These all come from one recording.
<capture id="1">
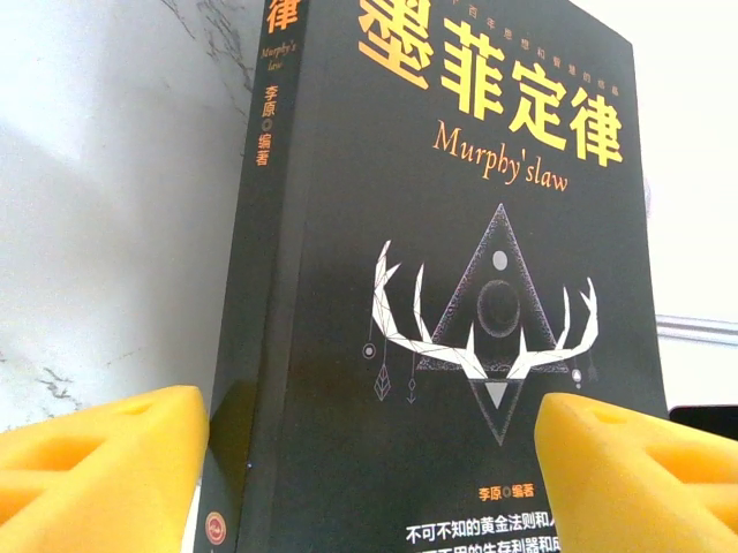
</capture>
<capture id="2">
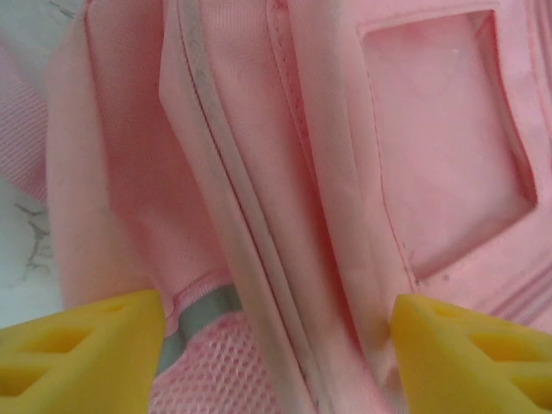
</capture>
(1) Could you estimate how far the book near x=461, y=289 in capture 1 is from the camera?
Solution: 4.7 inches
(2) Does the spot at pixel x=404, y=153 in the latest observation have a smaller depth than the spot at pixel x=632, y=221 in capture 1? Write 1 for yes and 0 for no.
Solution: 1
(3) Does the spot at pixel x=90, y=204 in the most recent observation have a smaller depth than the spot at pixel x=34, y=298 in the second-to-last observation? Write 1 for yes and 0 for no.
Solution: 1
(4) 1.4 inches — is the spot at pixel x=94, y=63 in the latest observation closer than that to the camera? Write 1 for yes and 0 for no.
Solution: 0
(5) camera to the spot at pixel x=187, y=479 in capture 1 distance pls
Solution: 3.4 inches
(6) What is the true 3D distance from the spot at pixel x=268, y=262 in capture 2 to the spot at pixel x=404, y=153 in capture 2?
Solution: 2.6 inches
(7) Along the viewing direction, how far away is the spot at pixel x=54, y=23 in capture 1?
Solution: 4.0 inches
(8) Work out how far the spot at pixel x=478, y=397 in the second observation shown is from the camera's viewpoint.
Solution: 2.2 inches
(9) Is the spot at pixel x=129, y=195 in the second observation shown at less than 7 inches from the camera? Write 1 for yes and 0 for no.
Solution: 1
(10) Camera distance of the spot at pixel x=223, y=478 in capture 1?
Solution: 3.5 inches
